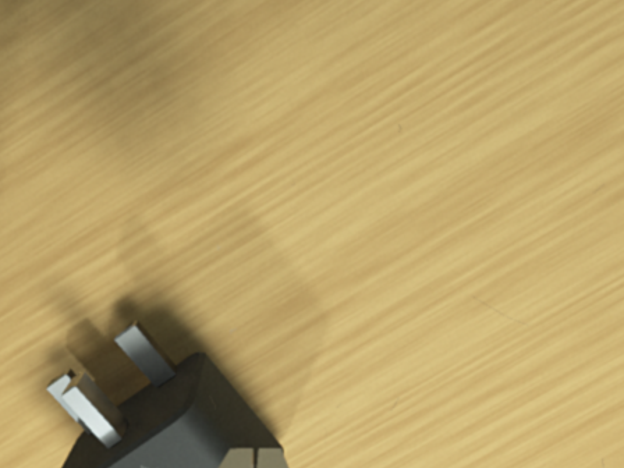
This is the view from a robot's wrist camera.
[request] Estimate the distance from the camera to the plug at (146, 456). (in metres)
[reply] 0.149
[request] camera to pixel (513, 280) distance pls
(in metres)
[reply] 0.182
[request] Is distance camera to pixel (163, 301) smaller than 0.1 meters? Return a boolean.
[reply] False
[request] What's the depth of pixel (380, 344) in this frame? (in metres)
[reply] 0.185
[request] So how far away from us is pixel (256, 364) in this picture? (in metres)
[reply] 0.184
